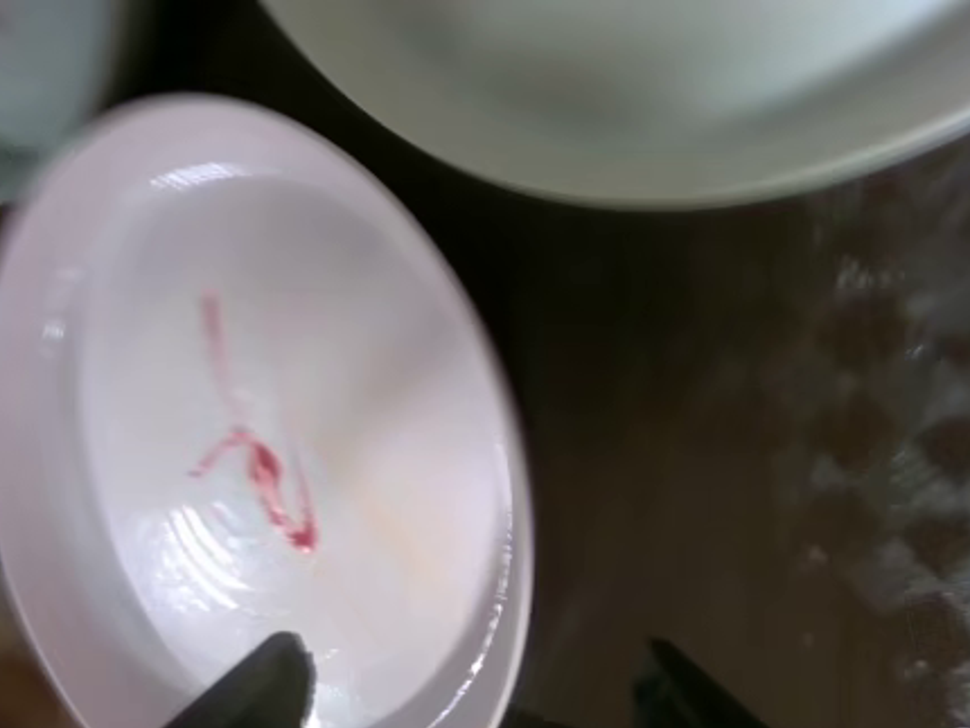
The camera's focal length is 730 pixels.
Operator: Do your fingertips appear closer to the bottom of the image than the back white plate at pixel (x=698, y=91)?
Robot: Yes.
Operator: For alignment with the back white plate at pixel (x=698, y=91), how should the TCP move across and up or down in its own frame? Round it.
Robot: Right by 4 centimetres; up by 7 centimetres.
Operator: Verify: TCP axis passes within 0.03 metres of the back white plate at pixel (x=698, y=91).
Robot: No.
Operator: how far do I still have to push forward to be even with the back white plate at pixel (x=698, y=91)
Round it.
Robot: 7 centimetres.
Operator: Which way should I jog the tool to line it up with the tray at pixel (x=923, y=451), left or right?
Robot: Right.
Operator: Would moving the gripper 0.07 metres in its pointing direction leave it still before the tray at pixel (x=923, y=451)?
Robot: No.
